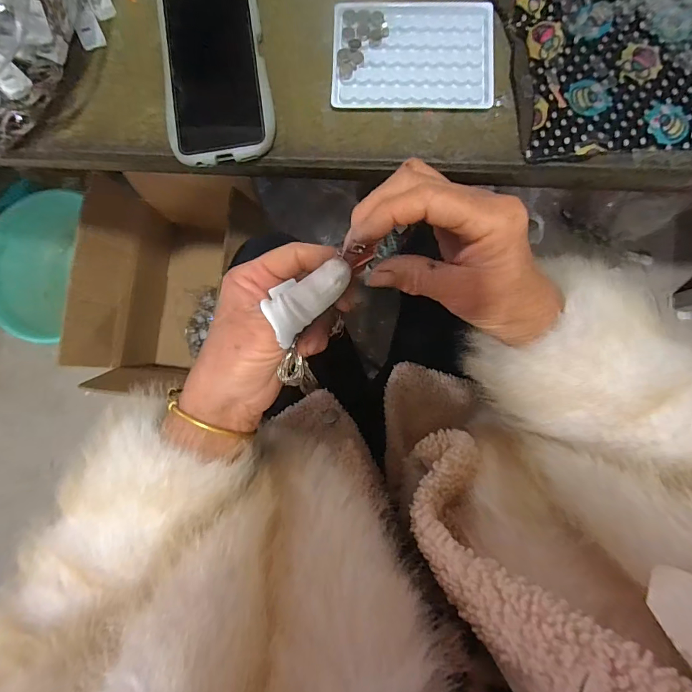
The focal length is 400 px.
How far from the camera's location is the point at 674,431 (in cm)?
24.5

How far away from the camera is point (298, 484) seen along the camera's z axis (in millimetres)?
245

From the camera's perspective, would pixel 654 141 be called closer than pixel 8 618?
No

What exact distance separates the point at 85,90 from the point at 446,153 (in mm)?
314

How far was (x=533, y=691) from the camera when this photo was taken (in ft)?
0.49

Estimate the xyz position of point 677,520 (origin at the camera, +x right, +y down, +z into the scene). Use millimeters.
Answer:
(146, 77, 180)

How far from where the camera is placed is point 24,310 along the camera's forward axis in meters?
0.97

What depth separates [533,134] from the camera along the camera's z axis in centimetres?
31.7

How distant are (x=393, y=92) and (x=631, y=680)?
37.7 centimetres

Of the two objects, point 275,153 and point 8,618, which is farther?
point 275,153

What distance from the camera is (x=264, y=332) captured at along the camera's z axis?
22.9 centimetres

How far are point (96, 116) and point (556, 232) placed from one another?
3.438ft

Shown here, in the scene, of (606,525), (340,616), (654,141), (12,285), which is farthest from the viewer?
(12,285)

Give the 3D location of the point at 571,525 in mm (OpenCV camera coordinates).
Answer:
(119, 94, 214)

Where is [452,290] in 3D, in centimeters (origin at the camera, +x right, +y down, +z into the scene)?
(6.0, -3.1, 22.4)

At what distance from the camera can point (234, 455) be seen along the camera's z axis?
0.25 m

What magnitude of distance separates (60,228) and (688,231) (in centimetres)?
164.6

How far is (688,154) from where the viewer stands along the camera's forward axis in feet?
1.03

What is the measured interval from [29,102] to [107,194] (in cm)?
53.2

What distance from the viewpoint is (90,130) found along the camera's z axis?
33.1 cm

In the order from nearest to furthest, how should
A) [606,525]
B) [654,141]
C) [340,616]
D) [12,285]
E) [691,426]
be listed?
1. [340,616]
2. [606,525]
3. [691,426]
4. [654,141]
5. [12,285]

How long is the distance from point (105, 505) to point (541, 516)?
25.3cm

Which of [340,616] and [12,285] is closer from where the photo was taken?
[340,616]
